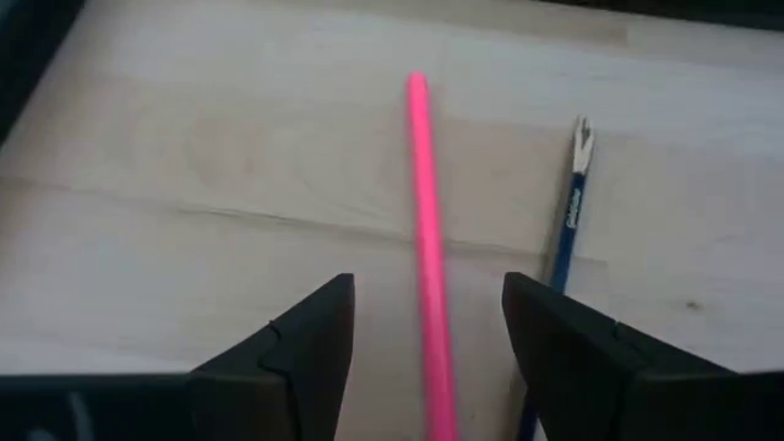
fingertips—the glossy blue pen near <570, 221> distance, in cm? A rough figure will do. Tell me briefly. -> Estimated at 6 centimetres.
fingertips—the smooth pink stick near <426, 233> distance, in cm? A rough figure will do. Tell me briefly. -> Estimated at 3 centimetres.
